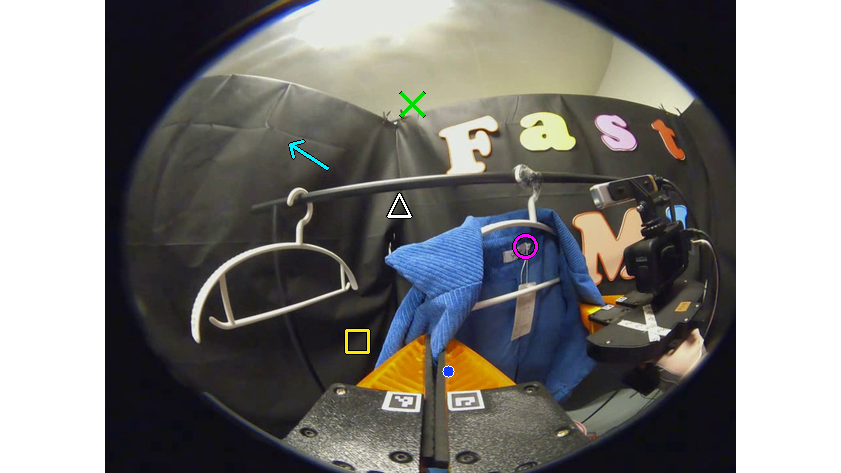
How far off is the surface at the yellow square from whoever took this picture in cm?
66.3 cm
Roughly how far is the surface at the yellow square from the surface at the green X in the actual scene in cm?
137.6 cm
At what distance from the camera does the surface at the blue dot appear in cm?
8.7 cm
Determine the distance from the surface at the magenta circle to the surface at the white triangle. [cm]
69.7 cm
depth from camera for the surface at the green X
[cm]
101.5 cm
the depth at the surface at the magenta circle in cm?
25.1 cm
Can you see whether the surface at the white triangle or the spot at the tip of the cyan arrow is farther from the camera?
the surface at the white triangle
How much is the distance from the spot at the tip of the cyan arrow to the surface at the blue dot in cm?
73.7 cm
